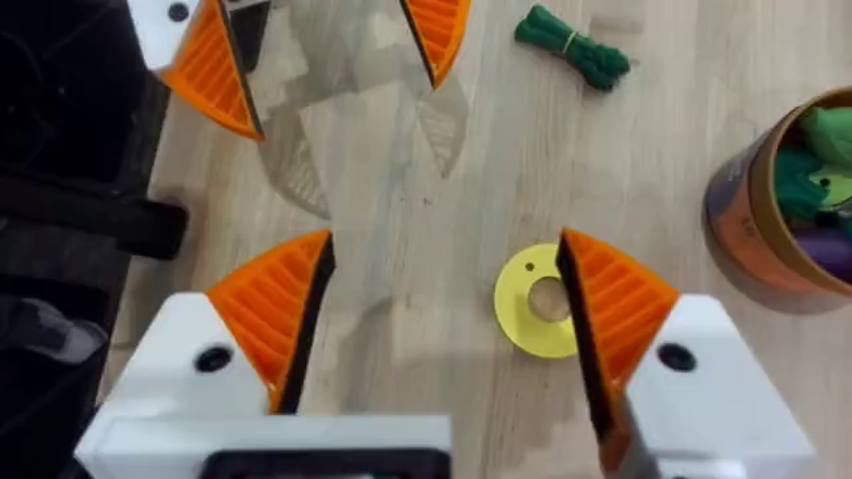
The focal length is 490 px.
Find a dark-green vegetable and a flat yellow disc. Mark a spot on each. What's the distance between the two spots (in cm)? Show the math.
Dark-green vegetable: pixel (573, 47), depth: about 40.8 cm
Flat yellow disc: pixel (535, 305), depth: about 39.2 cm
Gap in the image plane: about 21.7 cm
Depth gap = 40.8 - 39.2 = 1.6 cm
Distance = sqrt(gap in the image plane^2 + depth gap^2) = sqrt(21.7^2 + 1.6^2) = 21.8 cm
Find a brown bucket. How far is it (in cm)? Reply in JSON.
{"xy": [799, 200], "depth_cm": 34.5}
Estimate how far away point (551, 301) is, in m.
0.392
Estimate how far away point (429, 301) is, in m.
0.397
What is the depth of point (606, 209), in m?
0.405
